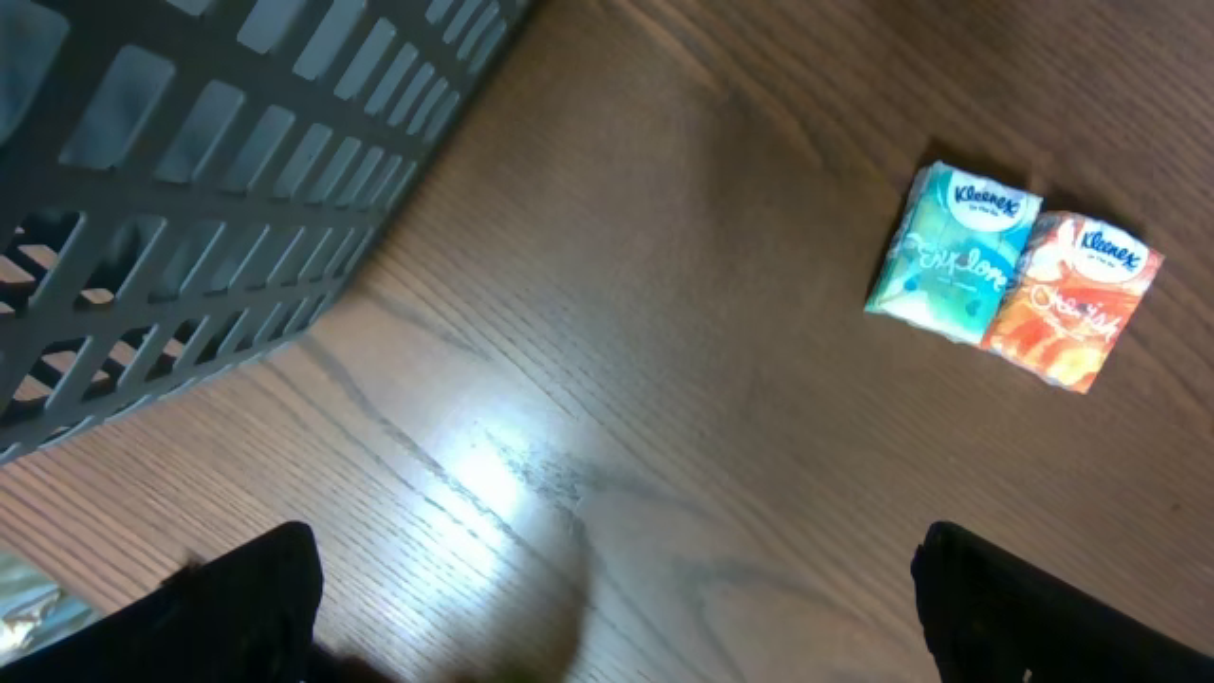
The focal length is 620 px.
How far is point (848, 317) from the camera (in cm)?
31.8
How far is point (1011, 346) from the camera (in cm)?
28.6
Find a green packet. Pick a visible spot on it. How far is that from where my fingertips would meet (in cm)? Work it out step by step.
Where the fingertips would meet: at (605, 561), depth ≈ 9.5 cm
Green packet: at (945, 277), depth ≈ 28.4 cm
Forward = object depth − fingertip depth = 28.4 − 9.5 = 18.9 cm
Right of the fingertips ≈ 15.6 cm
Down from the fingertips ≈ -6.4 cm
Distance = √(forward² + right² + down²) = √(18.9² + 15.6² + (-6.4)²) = 25.3 cm
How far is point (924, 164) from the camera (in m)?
0.308
